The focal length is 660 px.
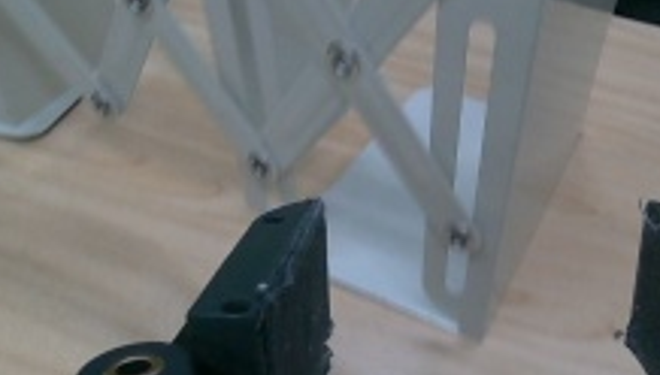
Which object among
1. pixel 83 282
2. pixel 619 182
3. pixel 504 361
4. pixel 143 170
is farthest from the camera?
pixel 143 170

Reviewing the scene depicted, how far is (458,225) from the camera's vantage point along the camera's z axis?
0.190 m

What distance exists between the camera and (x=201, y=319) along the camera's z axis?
0.241 feet

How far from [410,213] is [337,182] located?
3.6cm

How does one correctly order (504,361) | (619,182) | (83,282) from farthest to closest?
(619,182) → (83,282) → (504,361)

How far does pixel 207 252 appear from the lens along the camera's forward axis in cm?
25.9

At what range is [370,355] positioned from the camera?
219 millimetres

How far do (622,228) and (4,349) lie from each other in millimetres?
230

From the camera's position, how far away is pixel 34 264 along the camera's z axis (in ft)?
0.855

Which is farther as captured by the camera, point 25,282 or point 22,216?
point 22,216

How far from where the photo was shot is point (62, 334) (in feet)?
0.773

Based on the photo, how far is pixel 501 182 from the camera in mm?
177

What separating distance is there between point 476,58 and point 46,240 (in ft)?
0.735

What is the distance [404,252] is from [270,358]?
181 millimetres

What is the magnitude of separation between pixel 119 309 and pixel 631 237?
7.69 inches

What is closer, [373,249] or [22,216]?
[373,249]

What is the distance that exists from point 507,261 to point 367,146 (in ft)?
0.348

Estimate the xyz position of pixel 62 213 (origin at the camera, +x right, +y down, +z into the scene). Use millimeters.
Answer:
(-105, 11, 282)

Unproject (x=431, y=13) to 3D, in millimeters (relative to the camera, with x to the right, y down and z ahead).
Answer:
(61, -102, 390)

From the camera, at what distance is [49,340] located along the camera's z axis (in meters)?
0.234

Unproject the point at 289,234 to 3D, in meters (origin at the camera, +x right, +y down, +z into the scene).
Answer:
(-0.005, 0.006, 0.091)

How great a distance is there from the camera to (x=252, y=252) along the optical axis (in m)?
0.088

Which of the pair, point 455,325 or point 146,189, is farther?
point 146,189
